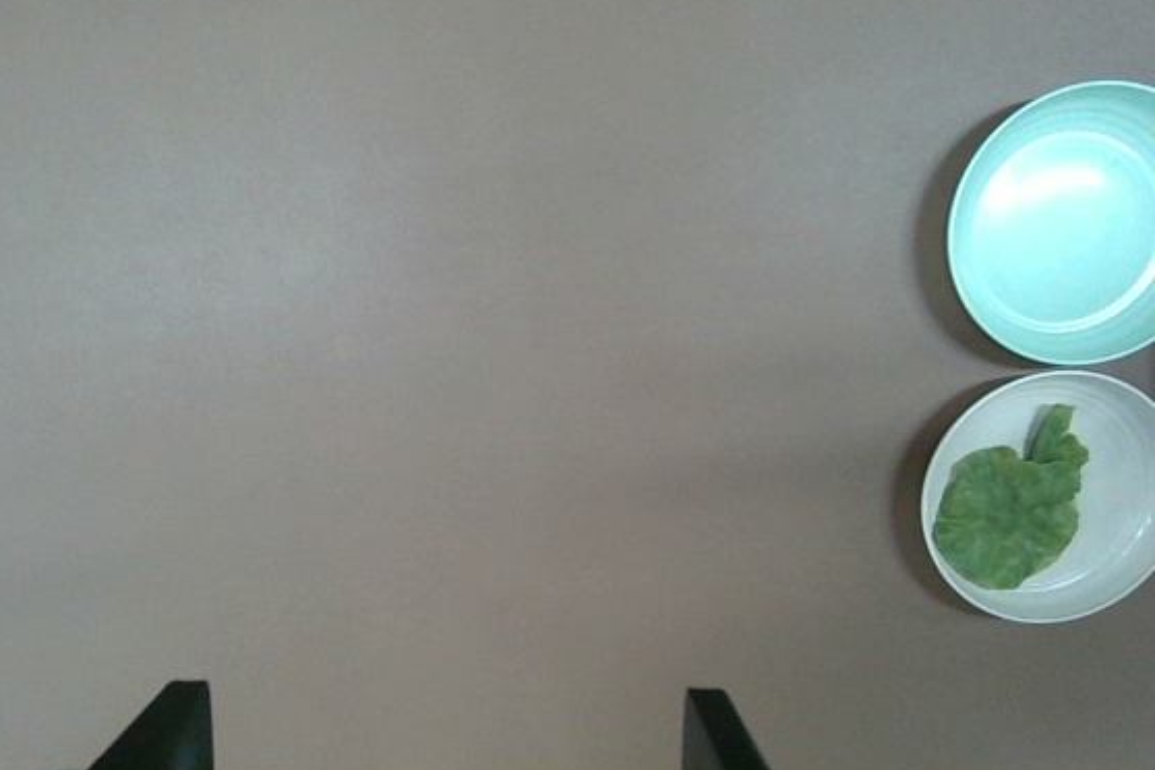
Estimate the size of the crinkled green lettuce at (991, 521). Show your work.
True size ≈ 12.3 cm
Opposite edges: (941, 551), (1082, 468)
Size in pixels = sqrt((1082 - 941)^2 + (551 - 468)^2) = 164 px
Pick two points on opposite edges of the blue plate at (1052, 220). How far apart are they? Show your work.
True size ≈ 19.0 cm
Opposite edges: (1051, 94), (1051, 361)
Size in pixels = 361 - 94 = 267 px
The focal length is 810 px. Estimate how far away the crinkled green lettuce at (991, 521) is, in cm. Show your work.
Depth = focal length * true size / size in pixels = 810 * 12.3 / 164 = 60.8 cm
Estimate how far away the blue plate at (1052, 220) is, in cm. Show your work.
Depth = focal length * true size / size in pixels = 810 * 19.0 / 267 = 57.6 cm
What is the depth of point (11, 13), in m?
0.59
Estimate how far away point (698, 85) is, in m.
0.58
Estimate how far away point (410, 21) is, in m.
0.58
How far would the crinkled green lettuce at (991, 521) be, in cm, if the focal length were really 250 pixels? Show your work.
Depth = focal length * true size / size in pixels = 250 * 12.3 / 164 = 18.8 cm
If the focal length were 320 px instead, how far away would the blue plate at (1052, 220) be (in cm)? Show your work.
Depth = focal length * true size / size in pixels = 320 * 19.0 / 267 = 22.8 cm
